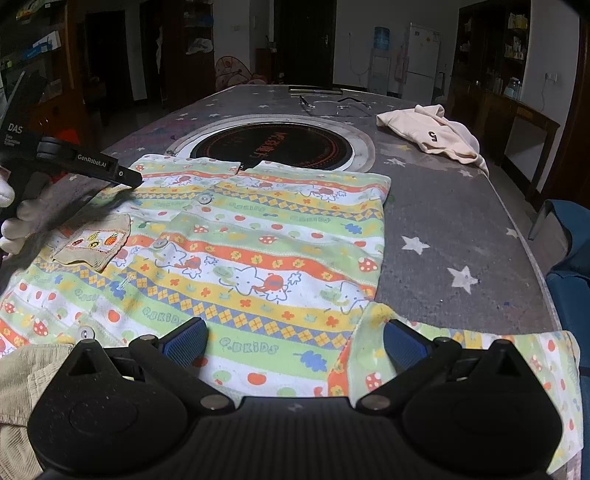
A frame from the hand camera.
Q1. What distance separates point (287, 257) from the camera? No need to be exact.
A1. Estimated at 19 centimetres.

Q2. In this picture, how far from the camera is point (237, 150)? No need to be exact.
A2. 37 centimetres.

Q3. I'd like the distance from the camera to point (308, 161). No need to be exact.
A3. Close to 34 centimetres.

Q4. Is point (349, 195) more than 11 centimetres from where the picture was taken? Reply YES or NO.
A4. YES

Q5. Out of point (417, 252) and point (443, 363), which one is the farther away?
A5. Point (417, 252).

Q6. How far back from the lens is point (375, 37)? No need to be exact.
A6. About 328 centimetres from the camera.

